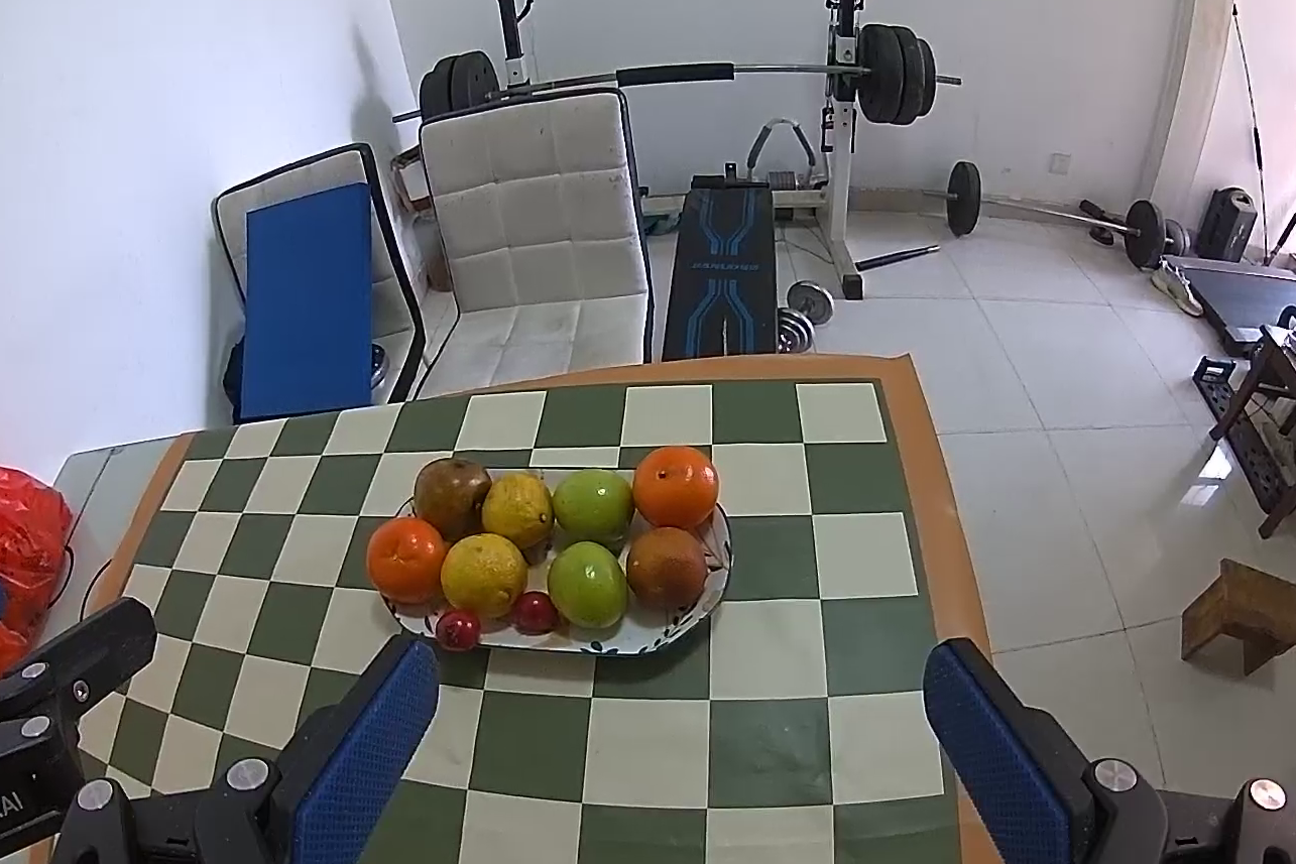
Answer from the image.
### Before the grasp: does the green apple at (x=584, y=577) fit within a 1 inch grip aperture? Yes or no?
No

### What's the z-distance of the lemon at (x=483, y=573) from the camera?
16.1 inches

